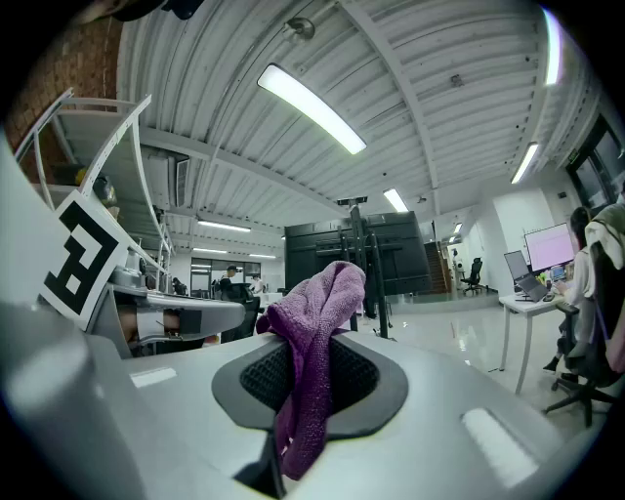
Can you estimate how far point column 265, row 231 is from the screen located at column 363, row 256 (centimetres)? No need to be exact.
about 352 centimetres

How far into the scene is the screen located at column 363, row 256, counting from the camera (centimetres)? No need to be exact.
about 104 centimetres

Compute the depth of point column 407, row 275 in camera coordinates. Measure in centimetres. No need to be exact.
about 102 centimetres

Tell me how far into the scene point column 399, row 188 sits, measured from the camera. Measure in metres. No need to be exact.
about 2.66 metres

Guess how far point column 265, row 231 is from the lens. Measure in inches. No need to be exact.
about 160 inches

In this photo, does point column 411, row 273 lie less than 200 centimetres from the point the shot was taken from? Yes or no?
yes

